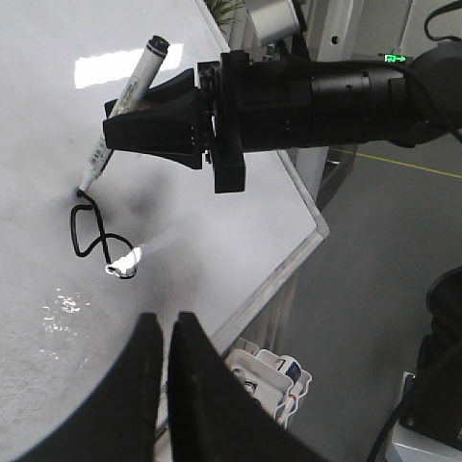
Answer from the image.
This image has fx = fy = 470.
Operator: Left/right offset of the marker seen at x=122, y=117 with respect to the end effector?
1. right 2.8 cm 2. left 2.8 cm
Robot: 2
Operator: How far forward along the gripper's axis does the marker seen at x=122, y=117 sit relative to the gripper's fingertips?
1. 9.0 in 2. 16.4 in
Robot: 1
